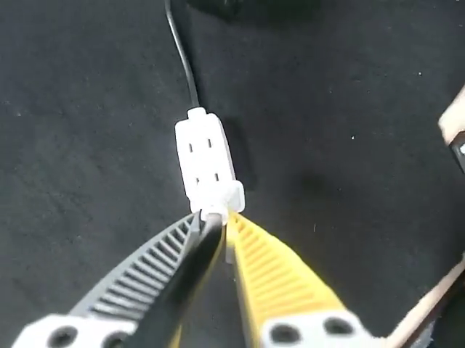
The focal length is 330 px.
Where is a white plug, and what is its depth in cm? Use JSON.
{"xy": [213, 191], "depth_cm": 14.5}
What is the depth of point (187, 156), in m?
0.16
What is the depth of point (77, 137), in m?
0.24
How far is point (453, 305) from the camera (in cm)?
19.5
